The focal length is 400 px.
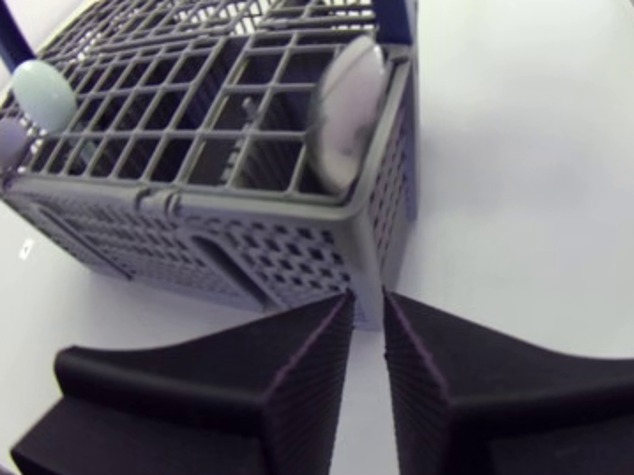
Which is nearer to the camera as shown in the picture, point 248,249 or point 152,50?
point 248,249

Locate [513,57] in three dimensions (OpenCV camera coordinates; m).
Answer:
(0.151, -0.140, 0.263)

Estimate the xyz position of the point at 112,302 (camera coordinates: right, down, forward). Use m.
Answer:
(-0.136, 0.045, 0.239)

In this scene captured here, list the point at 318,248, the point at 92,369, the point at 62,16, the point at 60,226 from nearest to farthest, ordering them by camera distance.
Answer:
the point at 92,369
the point at 318,248
the point at 60,226
the point at 62,16

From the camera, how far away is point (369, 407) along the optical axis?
178 millimetres

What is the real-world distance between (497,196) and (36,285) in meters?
0.34

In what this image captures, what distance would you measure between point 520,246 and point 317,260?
0.415 ft

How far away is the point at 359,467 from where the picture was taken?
0.17 metres

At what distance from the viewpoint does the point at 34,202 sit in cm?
16.0

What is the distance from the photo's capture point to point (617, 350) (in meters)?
0.16

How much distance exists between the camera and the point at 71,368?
4.3 centimetres

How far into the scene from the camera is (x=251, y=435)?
0.04 meters

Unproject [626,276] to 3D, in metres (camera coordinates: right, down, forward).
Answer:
(0.167, 0.026, 0.171)

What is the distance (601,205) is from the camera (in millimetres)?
193

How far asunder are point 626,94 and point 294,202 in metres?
0.28

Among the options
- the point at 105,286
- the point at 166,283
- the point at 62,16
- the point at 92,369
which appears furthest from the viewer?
the point at 62,16

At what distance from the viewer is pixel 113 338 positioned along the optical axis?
0.23 m

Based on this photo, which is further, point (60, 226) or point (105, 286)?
point (105, 286)

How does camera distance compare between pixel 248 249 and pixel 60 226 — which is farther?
pixel 60 226

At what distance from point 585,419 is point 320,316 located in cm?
5.5

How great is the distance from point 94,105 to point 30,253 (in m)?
0.20

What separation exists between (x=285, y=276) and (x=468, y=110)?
0.590 ft

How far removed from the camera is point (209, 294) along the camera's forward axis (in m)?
0.21
